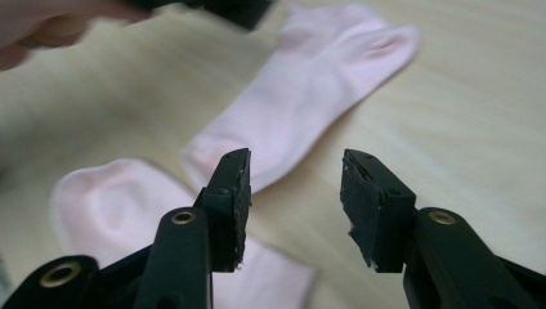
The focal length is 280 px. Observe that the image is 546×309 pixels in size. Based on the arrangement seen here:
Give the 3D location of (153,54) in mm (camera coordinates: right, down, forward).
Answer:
(-104, -87, 244)

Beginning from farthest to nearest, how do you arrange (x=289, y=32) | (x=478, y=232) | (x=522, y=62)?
1. (x=289, y=32)
2. (x=522, y=62)
3. (x=478, y=232)

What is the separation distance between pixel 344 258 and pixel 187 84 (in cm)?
16.9

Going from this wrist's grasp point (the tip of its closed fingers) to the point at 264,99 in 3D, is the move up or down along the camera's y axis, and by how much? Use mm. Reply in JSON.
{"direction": "up", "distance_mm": 45}

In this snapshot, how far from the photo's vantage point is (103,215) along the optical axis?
0.618 feet

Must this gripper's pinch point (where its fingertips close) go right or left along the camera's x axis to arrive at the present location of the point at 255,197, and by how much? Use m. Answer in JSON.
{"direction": "left", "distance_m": 0.019}

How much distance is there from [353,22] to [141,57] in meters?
0.181

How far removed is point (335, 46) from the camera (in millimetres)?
205

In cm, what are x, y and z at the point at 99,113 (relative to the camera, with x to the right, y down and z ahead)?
(-14.2, -3.3, 22.8)

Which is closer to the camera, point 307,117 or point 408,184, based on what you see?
point 408,184

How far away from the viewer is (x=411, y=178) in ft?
0.519

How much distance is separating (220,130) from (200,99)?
0.034 m

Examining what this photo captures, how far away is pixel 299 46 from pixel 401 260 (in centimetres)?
17.8

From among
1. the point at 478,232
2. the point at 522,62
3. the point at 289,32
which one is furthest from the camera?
the point at 289,32

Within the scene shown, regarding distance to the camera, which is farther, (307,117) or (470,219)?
(307,117)

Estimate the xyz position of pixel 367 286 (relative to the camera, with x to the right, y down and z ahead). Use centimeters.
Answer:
(4.8, 6.7, 14.1)

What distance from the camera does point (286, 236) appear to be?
0.522 feet

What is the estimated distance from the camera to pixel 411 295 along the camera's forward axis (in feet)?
0.214

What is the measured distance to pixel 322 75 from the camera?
0.198 m

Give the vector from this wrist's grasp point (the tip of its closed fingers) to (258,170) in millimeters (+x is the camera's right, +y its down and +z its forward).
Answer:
(-18, 4, 67)

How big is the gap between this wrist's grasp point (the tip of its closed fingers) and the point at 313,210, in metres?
0.058

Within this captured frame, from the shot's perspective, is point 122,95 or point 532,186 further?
point 122,95

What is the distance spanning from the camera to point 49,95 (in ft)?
0.821

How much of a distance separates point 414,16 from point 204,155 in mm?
181

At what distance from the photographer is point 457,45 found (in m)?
0.186

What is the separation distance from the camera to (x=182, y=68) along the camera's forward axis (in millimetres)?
229

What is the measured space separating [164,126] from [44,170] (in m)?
0.102
